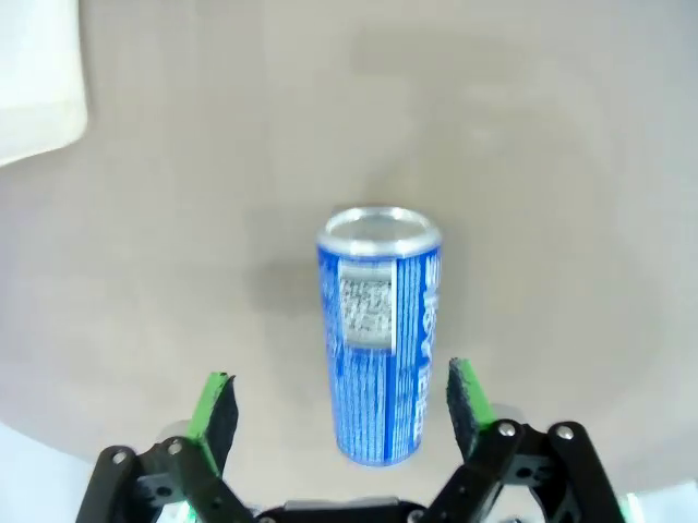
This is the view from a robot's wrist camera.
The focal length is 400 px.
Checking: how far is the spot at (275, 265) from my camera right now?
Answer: Close to 21.3 centimetres.
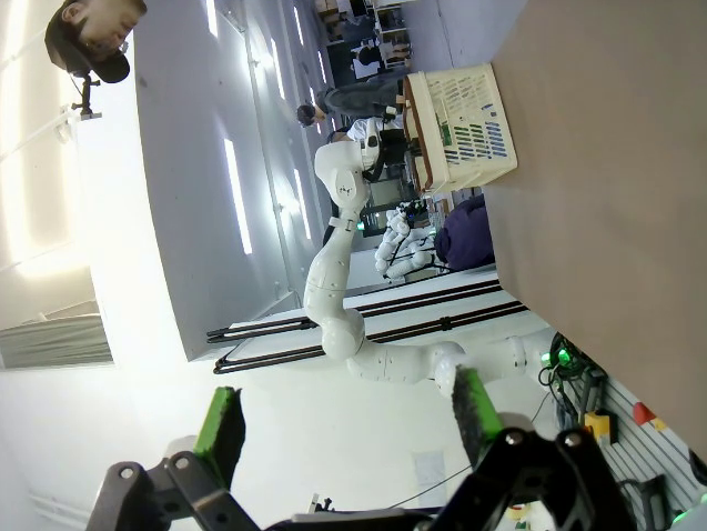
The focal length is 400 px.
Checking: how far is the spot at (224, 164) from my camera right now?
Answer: Close to 335.3 centimetres.
